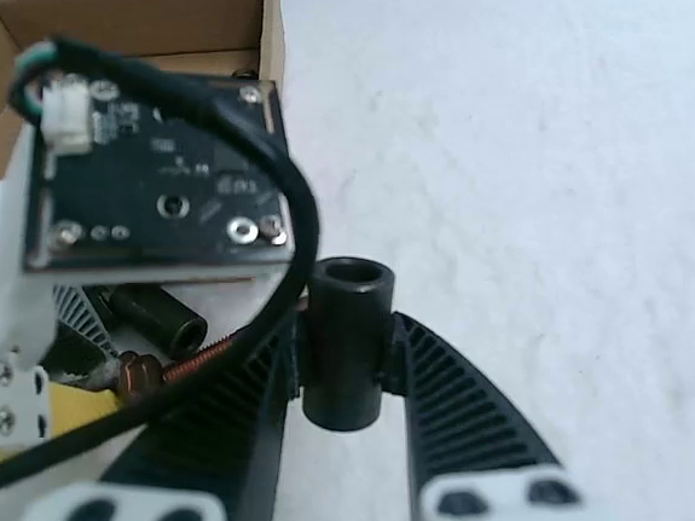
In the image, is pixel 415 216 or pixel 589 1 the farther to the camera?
pixel 589 1

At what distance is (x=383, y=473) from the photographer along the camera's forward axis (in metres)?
0.18

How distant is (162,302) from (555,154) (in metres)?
0.19

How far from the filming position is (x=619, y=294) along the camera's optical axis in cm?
21.6

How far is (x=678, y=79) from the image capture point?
293 mm

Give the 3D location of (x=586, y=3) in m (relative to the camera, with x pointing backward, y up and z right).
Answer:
(-0.341, 0.164, 0.152)

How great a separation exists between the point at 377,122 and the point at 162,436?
22.5cm

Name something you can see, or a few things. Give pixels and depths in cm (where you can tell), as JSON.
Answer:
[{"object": "black cable", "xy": [299, 224]}, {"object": "upright black metal sleeve", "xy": [347, 381], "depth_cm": 13.0}, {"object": "dark circuit board", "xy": [160, 194]}]

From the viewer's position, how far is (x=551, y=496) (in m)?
0.08

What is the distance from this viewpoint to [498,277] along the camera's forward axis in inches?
8.85

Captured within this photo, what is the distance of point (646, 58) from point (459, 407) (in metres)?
0.29

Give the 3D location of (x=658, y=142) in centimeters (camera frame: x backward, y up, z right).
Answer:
(-26.6, 5.9, 15.4)

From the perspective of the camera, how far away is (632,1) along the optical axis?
0.34 metres

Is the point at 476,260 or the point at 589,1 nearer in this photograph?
the point at 476,260

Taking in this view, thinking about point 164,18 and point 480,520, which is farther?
point 164,18

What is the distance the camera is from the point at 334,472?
18.5cm

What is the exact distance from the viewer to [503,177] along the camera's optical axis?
25.8 cm

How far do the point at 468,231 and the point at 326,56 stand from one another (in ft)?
0.50
